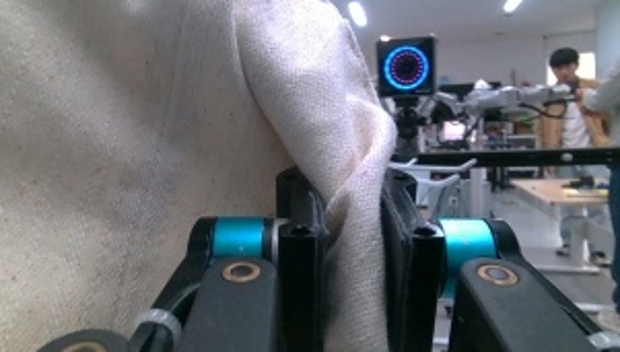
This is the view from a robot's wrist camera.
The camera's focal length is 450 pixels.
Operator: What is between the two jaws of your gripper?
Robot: A fold of beige fabric
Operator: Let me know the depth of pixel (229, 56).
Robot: 5.3 inches
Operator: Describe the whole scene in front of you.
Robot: Your black gripper with teal parts is holding a fold of beige fabric that fills much of the left side of the view. Behind it is a bright indoor room with tables, a robot arm and a dark square device showing a glowing blue ring. A person with dark hair stands in the background on the right.
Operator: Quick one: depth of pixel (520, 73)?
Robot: 240.1 inches
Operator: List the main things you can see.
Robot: I can see a black and teal gripper, beige fabric, a dark device with a glowing blue ring, a robot arm, a table, ceiling lights and a person.
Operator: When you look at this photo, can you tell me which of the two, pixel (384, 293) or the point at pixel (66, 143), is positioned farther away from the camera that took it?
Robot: The point at pixel (66, 143)
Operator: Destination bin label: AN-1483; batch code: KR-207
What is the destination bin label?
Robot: AN-1483
